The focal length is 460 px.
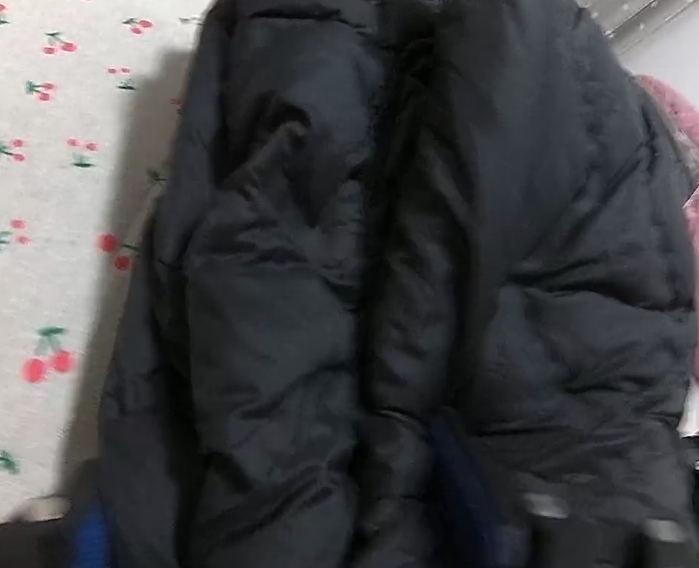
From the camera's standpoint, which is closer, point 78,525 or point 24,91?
point 78,525

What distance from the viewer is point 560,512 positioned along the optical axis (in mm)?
71

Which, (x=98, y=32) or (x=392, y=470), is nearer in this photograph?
(x=392, y=470)

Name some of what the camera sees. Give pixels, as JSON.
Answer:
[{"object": "black quilted puffer jacket", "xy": [383, 293]}]

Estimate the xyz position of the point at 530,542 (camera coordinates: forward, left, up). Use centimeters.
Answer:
(6.5, -3.2, -4.3)

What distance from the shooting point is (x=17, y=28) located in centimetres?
11.8

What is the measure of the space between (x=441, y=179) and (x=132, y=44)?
0.136 meters

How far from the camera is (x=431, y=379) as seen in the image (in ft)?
0.353

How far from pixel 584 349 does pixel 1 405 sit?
0.154 meters

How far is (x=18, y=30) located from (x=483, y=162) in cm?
16.6

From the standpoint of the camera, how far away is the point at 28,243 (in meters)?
0.100

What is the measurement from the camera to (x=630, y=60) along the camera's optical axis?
6.964ft

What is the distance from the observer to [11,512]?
0.240 ft

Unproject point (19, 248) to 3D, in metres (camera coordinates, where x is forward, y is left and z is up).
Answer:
(0.098, 0.086, 0.010)

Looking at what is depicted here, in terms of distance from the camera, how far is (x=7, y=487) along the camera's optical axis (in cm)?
7.5

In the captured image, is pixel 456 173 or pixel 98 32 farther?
pixel 98 32

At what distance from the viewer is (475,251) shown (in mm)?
107

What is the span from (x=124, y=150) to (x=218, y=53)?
44mm
